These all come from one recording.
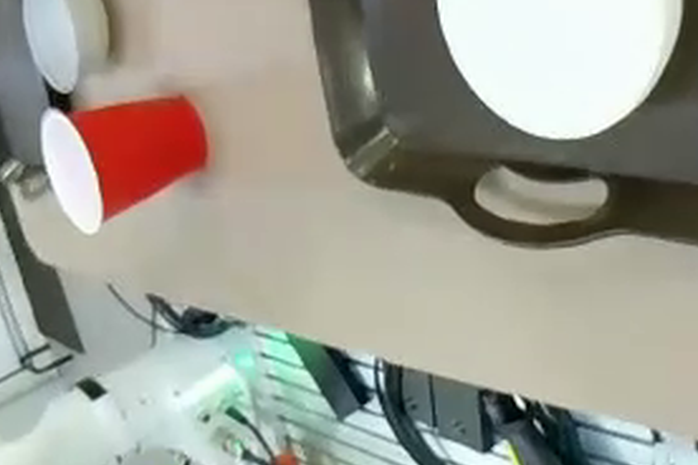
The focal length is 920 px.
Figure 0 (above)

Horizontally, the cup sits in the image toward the left.
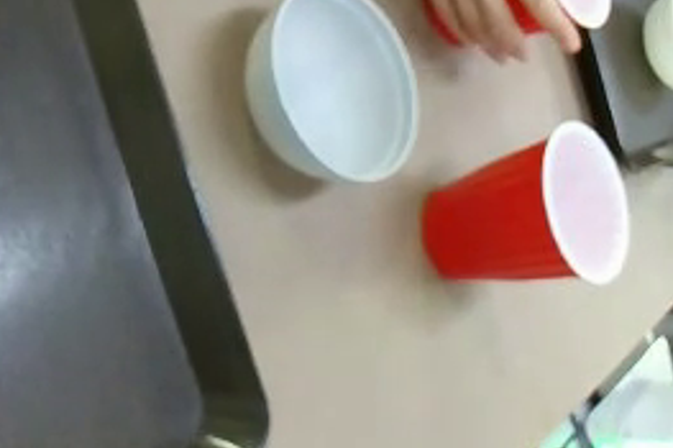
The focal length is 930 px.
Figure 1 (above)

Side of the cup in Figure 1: right.
